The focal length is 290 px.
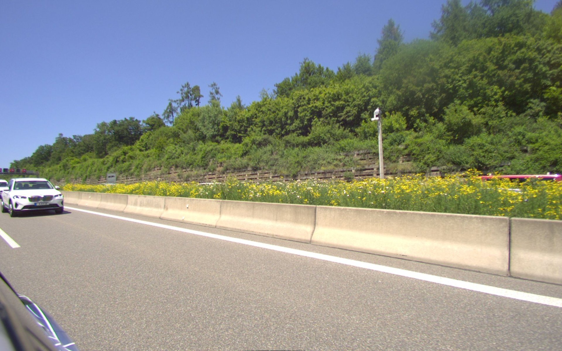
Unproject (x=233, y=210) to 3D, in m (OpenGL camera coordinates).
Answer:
(-1.27, -1.03, -8.56)

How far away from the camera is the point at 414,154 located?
2754 cm

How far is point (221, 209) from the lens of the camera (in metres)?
8.96

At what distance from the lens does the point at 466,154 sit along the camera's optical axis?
80.2 feet

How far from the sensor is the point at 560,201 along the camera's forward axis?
4.50 meters

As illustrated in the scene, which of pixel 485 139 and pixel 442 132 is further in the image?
pixel 442 132

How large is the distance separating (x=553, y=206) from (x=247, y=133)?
46.8m

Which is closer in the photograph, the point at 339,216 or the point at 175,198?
the point at 339,216

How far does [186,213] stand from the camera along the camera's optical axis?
1016cm

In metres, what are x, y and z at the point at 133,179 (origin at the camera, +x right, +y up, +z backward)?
(-33.05, -1.14, -67.53)

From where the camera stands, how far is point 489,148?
23210mm

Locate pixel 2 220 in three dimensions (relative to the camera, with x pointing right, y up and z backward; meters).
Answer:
(-11.13, -1.81, -11.86)

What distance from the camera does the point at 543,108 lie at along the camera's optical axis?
26041 mm

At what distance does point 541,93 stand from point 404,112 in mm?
12084

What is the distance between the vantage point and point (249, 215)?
26.4 feet

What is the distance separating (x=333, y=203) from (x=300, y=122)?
36.1 metres

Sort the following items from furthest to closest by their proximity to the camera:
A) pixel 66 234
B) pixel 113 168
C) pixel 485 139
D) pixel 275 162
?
pixel 113 168 > pixel 275 162 > pixel 485 139 > pixel 66 234

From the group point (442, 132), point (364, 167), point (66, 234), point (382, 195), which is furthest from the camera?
point (364, 167)

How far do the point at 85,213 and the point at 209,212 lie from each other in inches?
331

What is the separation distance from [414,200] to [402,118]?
1049 inches

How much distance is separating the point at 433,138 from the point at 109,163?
3115 inches

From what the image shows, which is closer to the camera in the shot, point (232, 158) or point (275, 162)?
point (275, 162)

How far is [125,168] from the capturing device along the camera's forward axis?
233 ft
